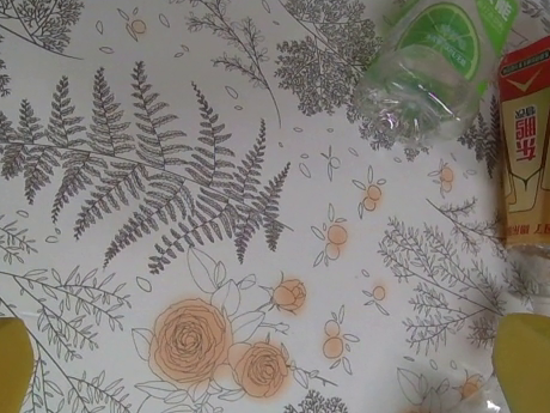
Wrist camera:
(1) What is the forward (approach-axis) distance from the jaw tips to the green lime label located at x=444, y=29? Answer in a sentence.
Solution: Ignoring sideways offset, the green lime label located at x=444, y=29 is ahead of the fingertips along the approach axis by 18.7 cm.
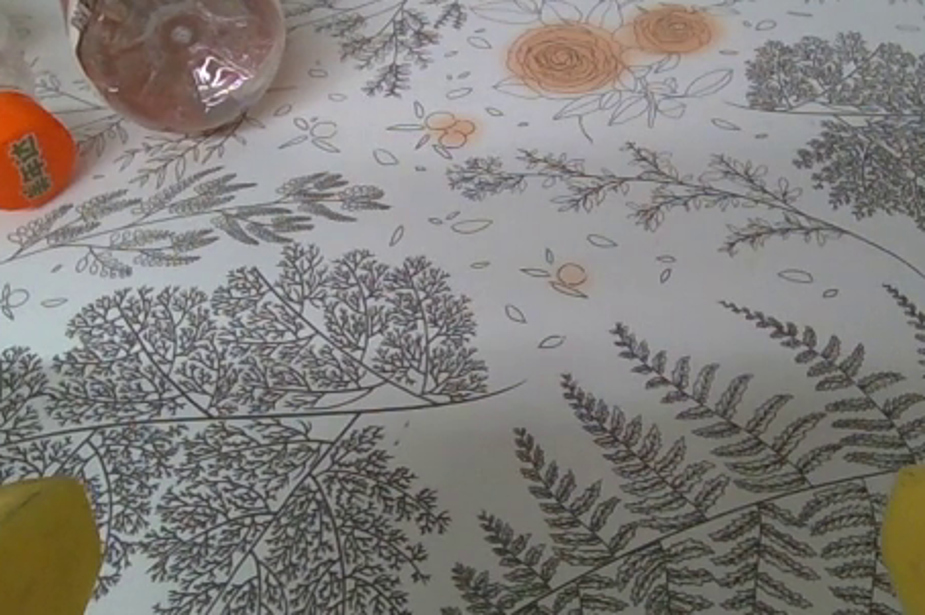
(2) What is the forward (approach-axis) distance from the jaw tips to the bottle located at x=174, y=15? Answer in a sentence.
Solution: Ignoring sideways offset, the bottle located at x=174, y=15 is ahead of the fingertips along the approach axis by 14.7 cm.
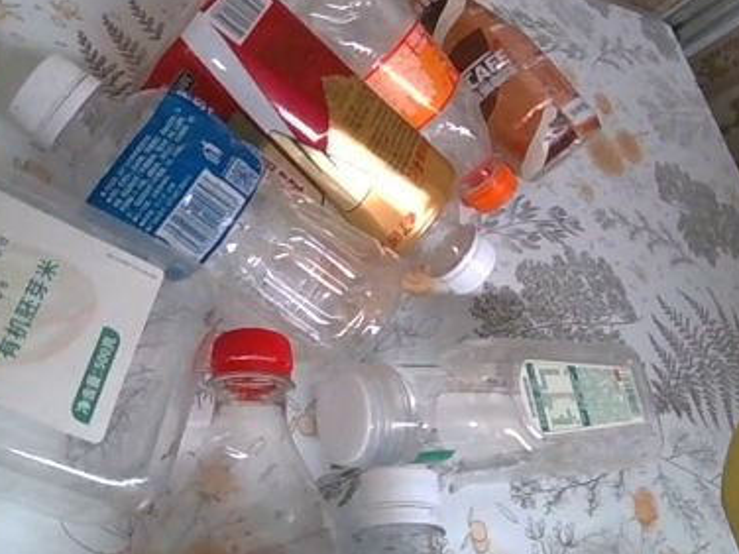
(3) What is the forward (approach-axis) distance from the jaw tips to the white-labelled bottle located at x=506, y=411? Answer in a sentence.
Solution: Ignoring sideways offset, the white-labelled bottle located at x=506, y=411 is ahead of the fingertips along the approach axis by 17.1 cm.
